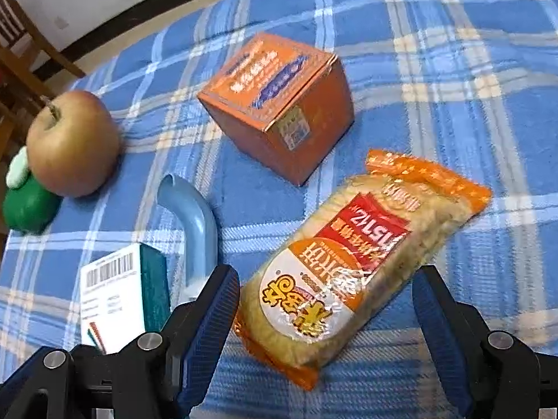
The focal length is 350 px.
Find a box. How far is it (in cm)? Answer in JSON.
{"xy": [278, 98], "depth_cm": 12.8}
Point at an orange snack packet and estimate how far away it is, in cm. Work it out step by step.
Pixel: (351, 257)
Endpoints: (311, 215), (394, 294)
Apparent span = sqrt((394 - 311)^2 + (294 - 215)^2) = 115 px
Real span ≈ 4.1 cm
Depth = focal length * real span / apparent span = 350 * 4.1 / 115 = 12.5 cm
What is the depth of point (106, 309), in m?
0.131
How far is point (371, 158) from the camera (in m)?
0.145
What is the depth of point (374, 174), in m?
0.135
